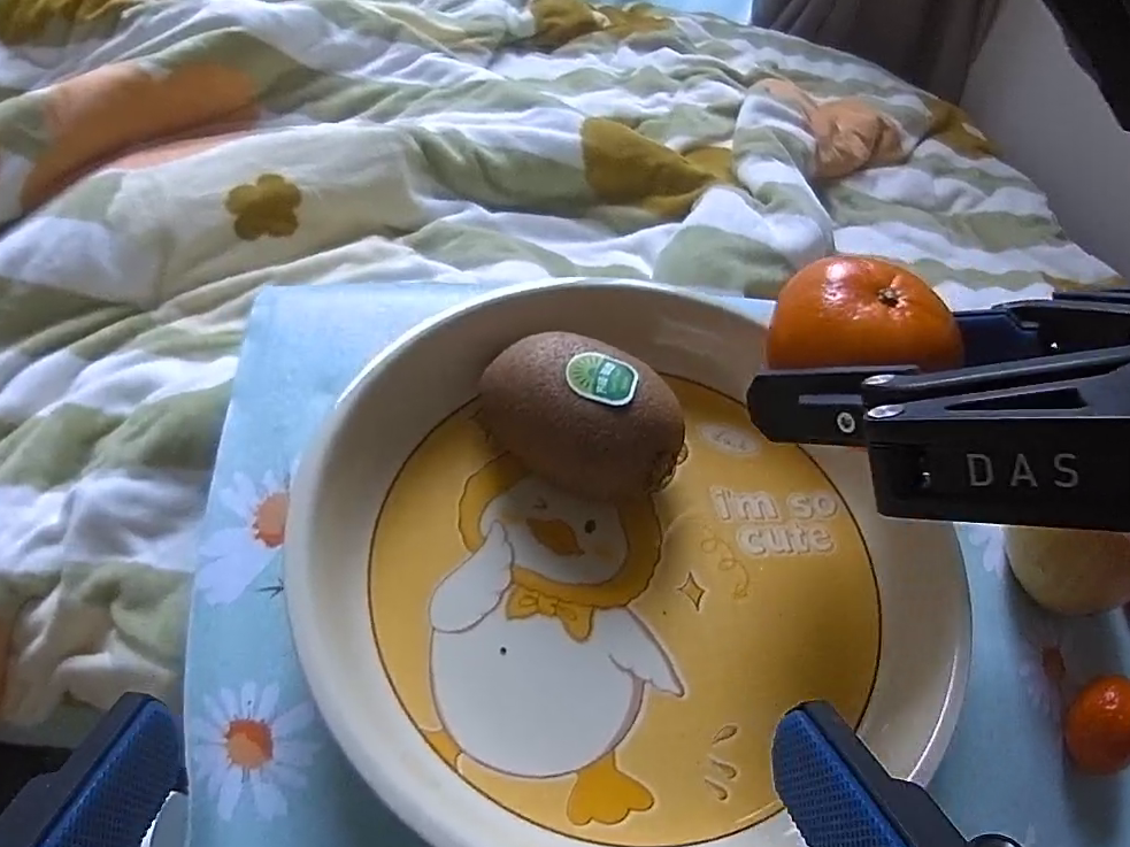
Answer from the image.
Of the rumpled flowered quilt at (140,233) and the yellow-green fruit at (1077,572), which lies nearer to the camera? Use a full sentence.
Comparing the rumpled flowered quilt at (140,233) with the yellow-green fruit at (1077,572), the nearer to the camera is the yellow-green fruit.
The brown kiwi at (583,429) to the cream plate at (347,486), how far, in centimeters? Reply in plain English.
Straight-line distance, the brown kiwi at (583,429) to the cream plate at (347,486): 6.8 centimeters.
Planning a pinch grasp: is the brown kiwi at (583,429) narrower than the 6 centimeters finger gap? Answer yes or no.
yes
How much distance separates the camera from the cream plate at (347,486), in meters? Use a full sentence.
Seen from the camera, the cream plate at (347,486) lies at a depth of 0.199 meters.
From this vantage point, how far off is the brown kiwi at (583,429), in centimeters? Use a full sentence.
Seen from the camera, the brown kiwi at (583,429) lies at a depth of 19.7 centimeters.
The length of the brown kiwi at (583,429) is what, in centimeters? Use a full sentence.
The real-world length of the brown kiwi at (583,429) comes to approximately 6.5 centimeters.
